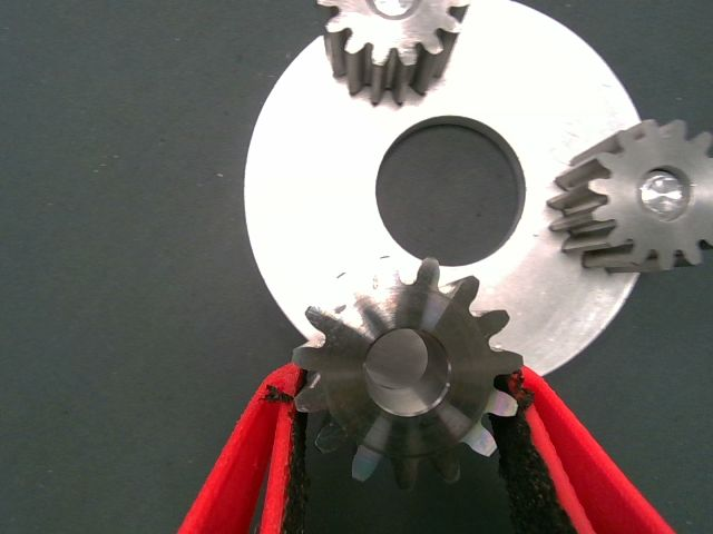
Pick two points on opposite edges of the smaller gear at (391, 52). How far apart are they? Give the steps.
True size ≈ 3.8 cm
Edges: (328, 52), (450, 52)
Size in pixels = 450 - 328 = 122 px
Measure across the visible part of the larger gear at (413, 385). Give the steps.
True size ≈ 4.0 cm
Edges: (367, 287), (457, 477)
Size in pixels = √((457 - 367)² + (477 - 287)²) = 210 px
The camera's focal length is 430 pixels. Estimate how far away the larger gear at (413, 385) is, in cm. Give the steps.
Distance from the camera = focal length · true size / size in pixels = 430 · 4.0 / 210 = 8.2 cm
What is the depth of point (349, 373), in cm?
7.6
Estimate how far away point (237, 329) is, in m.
0.153
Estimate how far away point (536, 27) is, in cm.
14.9
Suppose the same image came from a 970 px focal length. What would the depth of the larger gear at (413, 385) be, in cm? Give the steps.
Distance from the camera = focal length · true size / size in pixels = 970 · 4.0 / 210 = 18.5 cm
